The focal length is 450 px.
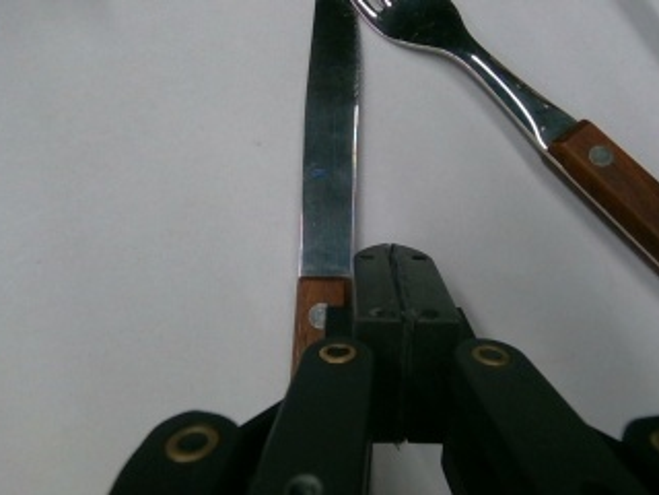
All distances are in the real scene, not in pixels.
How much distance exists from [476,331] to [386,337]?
41 mm

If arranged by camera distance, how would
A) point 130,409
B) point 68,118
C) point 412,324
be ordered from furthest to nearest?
point 68,118, point 130,409, point 412,324

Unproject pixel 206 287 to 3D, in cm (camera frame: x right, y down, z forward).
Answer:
(-3.0, 1.0, 11.1)

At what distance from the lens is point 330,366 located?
65mm

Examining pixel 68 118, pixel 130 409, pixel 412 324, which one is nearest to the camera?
pixel 412 324

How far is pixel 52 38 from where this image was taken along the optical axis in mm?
136

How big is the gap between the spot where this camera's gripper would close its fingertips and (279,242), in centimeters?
2.7

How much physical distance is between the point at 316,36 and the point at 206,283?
0.076 meters

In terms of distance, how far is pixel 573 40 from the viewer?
0.411ft

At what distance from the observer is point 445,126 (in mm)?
120

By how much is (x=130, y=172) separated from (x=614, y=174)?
122 millimetres

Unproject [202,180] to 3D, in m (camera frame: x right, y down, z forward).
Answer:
(-0.033, -0.018, 0.120)

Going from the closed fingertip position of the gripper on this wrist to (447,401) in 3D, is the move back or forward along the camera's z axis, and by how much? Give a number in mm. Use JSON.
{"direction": "back", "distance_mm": 40}

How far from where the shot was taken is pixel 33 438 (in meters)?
0.104

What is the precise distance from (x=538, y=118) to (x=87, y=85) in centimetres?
12.5

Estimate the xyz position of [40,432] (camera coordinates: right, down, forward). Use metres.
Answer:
(-0.067, 0.043, 0.104)

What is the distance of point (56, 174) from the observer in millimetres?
123

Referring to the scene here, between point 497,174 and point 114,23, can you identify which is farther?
point 114,23

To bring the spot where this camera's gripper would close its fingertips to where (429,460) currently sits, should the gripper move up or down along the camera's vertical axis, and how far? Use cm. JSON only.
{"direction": "down", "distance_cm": 3.6}

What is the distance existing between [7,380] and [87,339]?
21 millimetres

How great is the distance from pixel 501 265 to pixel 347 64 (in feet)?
0.225

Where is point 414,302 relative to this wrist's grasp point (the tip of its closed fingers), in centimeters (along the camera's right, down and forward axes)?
(0.2, 0.1, -3.5)

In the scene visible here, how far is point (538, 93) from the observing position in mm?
117

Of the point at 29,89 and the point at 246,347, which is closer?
the point at 246,347

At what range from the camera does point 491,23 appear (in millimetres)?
129

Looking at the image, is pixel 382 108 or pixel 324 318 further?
pixel 382 108

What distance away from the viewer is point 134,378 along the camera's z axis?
0.349ft
